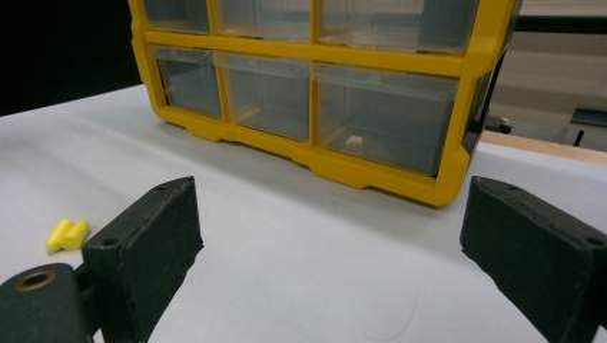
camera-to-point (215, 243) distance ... 22cm
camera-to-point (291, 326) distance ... 16cm
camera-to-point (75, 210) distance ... 26cm
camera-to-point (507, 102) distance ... 115cm
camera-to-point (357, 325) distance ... 16cm
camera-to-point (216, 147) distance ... 36cm
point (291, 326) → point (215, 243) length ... 9cm
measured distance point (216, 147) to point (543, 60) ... 118cm
